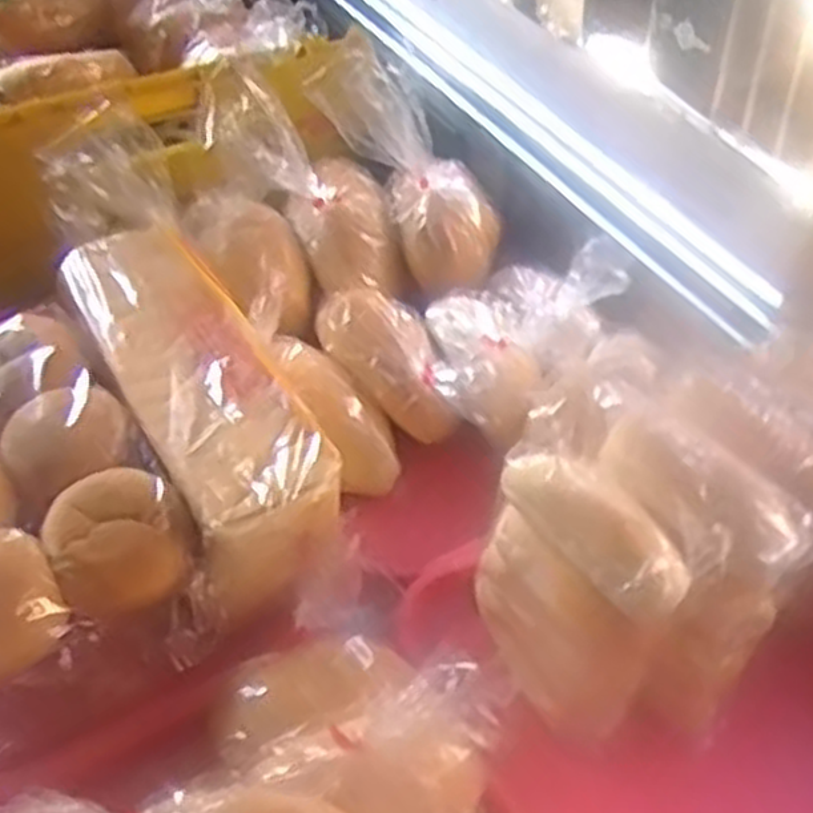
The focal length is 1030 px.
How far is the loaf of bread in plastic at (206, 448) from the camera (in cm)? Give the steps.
Opposite edges: (132, 230), (290, 590)
Physical span ≈ 28.1 cm
Apparent span = √((290 - 132)² + (590 - 230)²) = 393 px
Depth = focal length × physical span / apparent span = 1030 × 28.1 / 393 = 73.6 cm
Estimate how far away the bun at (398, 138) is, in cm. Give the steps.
Opposite edges: (336, 41), (479, 287)
Physical span ≈ 23.6 cm
Apparent span = √((479 - 336)² + (287 - 41)²) = 285 px
Depth = focal length × physical span / apparent span = 1030 × 23.6 / 285 = 85.3 cm
